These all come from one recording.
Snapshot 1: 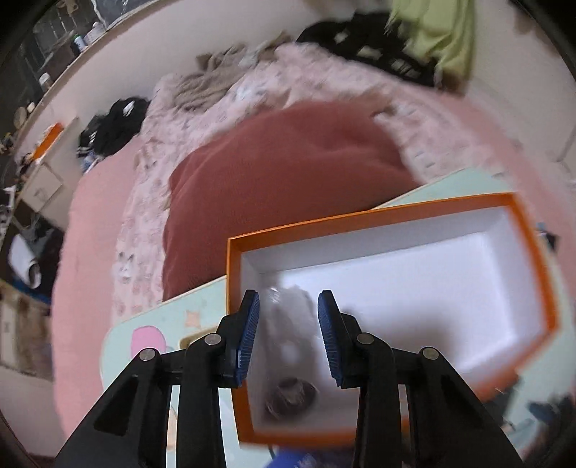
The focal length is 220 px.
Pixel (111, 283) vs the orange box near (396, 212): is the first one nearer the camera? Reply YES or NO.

NO

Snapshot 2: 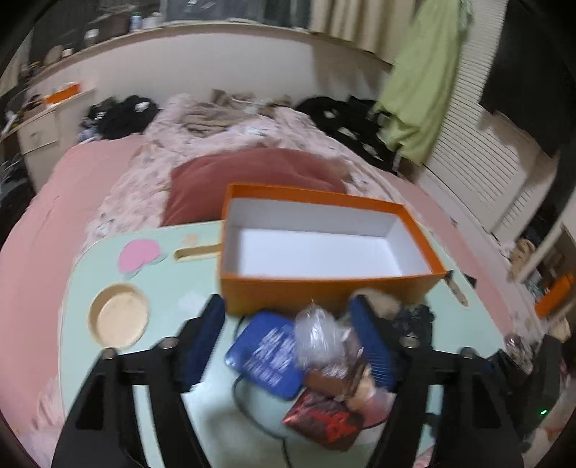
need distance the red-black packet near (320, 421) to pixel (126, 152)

1023 millimetres

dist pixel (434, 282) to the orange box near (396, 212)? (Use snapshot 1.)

78 millimetres

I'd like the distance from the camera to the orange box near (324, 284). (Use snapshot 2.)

166 millimetres

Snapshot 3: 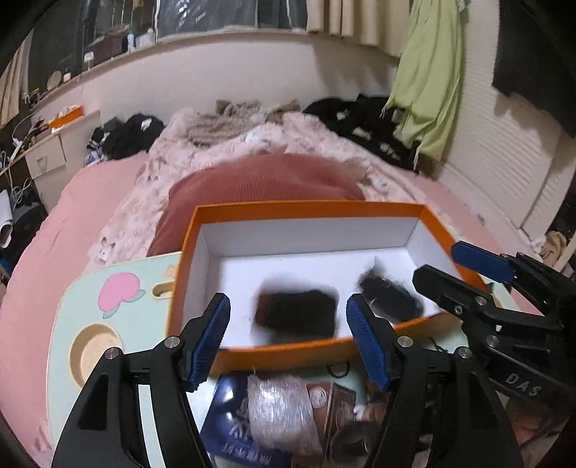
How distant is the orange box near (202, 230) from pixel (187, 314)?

83 millimetres

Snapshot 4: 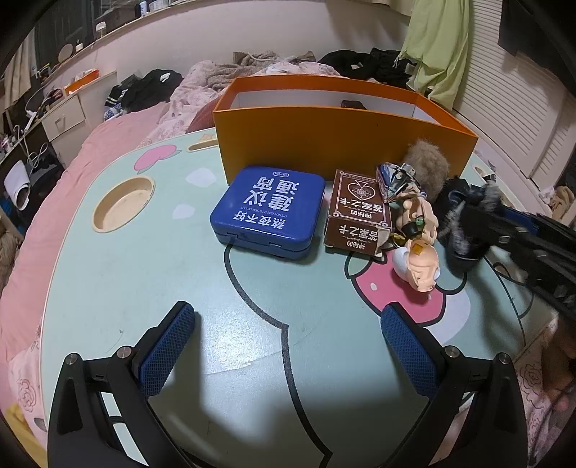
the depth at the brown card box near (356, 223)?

125 millimetres

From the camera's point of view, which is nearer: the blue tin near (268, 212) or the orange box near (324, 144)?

the blue tin

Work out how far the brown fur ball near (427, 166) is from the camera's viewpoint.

128 millimetres

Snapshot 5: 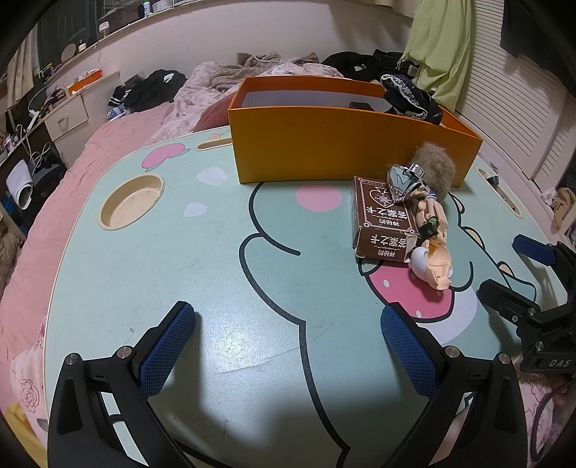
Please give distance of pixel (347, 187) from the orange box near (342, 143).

39 millimetres

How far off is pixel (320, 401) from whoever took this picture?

85 millimetres

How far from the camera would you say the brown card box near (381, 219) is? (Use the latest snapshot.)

127 millimetres

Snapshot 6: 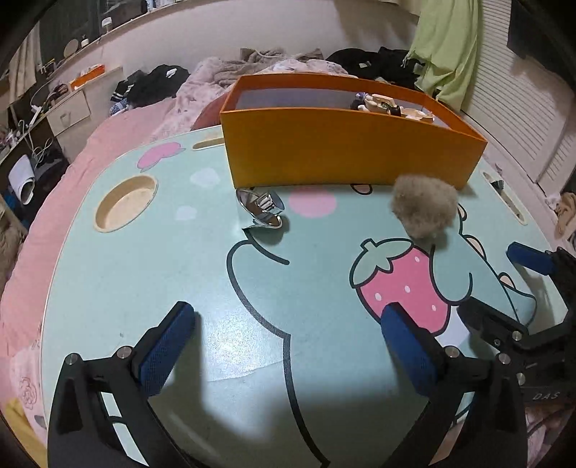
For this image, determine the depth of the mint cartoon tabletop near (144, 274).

127 millimetres

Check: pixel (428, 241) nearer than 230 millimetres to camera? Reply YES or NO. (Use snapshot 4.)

YES

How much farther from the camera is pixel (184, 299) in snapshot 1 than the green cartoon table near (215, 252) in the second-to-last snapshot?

51 millimetres

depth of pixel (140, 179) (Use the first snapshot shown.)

497 millimetres

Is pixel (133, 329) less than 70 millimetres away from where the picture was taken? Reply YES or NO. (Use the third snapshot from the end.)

NO

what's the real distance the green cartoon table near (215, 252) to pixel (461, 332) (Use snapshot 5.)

169 millimetres

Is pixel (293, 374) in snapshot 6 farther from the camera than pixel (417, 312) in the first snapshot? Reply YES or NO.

NO

